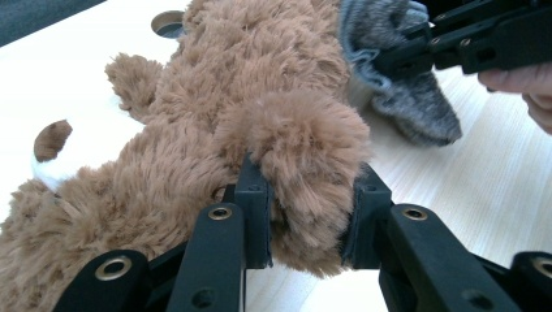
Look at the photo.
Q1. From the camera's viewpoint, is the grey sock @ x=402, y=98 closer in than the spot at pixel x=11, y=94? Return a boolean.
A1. True

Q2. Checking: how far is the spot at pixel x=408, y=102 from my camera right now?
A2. Around 0.216 meters.

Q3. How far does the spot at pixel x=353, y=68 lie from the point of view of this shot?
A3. Around 0.210 meters.

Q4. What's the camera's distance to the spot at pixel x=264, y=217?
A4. Around 0.081 meters.

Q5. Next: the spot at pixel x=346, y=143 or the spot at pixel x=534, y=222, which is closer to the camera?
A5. The spot at pixel x=346, y=143.

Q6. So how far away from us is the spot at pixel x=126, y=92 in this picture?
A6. Around 0.237 meters.

